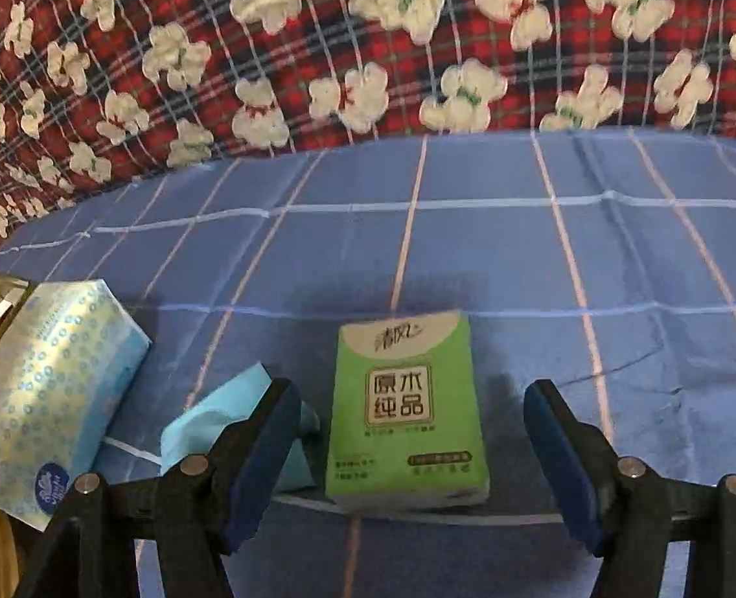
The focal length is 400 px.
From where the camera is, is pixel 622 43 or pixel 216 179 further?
pixel 216 179

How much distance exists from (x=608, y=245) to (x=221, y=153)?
0.353 meters

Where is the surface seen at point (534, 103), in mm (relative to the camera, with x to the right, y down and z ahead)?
(136, -163, 282)

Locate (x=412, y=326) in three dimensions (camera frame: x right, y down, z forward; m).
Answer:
(0.016, 0.010, 0.142)

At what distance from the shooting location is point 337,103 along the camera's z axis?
0.316 m

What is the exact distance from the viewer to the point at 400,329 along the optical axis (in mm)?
143

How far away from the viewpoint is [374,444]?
0.117 meters

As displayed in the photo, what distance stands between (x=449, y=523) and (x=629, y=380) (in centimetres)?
9.0

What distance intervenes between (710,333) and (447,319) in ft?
0.418

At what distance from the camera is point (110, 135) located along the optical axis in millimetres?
344

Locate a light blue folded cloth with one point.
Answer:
(218, 422)

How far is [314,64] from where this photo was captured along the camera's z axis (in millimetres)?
286

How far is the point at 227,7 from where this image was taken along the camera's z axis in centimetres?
24.4

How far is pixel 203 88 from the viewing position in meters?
0.305

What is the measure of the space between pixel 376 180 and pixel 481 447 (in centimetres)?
21.4

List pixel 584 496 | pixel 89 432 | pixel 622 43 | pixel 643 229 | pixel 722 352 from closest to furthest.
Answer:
pixel 584 496
pixel 722 352
pixel 89 432
pixel 643 229
pixel 622 43

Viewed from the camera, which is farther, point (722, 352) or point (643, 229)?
point (643, 229)

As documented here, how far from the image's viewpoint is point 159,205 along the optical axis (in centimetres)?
34.0

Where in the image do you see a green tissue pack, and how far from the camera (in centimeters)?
(405, 412), 12.1 centimeters
